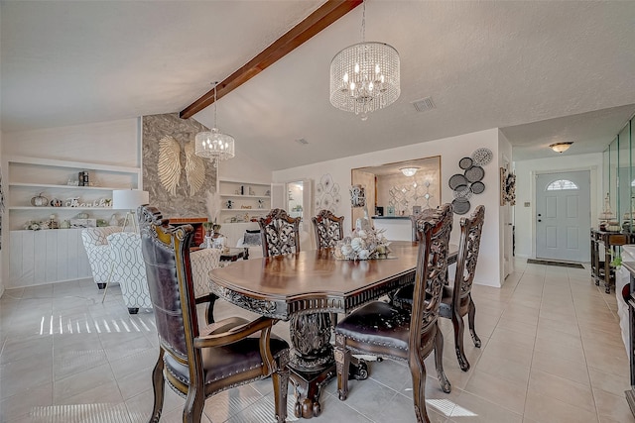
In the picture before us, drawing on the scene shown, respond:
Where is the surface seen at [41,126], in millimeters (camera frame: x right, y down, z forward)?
(-4533, -1400, 4289)

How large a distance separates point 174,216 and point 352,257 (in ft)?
17.7

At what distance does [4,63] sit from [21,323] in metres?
2.58

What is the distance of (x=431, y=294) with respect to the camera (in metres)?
1.49

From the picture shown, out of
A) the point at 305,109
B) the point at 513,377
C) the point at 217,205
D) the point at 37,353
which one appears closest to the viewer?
the point at 513,377

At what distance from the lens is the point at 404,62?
332 centimetres

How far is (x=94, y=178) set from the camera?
504 cm

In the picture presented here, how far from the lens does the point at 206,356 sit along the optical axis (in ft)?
3.99

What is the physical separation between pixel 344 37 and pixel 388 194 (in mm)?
5098

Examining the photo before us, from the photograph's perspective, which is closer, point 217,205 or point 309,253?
point 309,253

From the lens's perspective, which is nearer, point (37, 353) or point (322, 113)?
point (37, 353)

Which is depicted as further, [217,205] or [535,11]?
[217,205]

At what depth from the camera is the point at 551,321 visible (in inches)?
109

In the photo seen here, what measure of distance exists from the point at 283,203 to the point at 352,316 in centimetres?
604

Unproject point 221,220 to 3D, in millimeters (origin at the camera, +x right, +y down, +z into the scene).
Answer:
(-2589, 241, 7070)

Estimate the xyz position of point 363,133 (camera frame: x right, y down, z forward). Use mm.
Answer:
(890, -1512, 5043)

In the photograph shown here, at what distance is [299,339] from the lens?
173cm

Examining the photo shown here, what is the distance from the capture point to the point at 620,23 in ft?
7.67

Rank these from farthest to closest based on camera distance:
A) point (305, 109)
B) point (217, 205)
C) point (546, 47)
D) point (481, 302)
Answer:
point (217, 205) → point (305, 109) → point (481, 302) → point (546, 47)

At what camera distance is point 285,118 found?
5172 millimetres

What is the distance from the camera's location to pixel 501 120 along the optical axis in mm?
3883

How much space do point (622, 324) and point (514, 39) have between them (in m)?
2.90

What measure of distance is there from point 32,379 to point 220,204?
212 inches
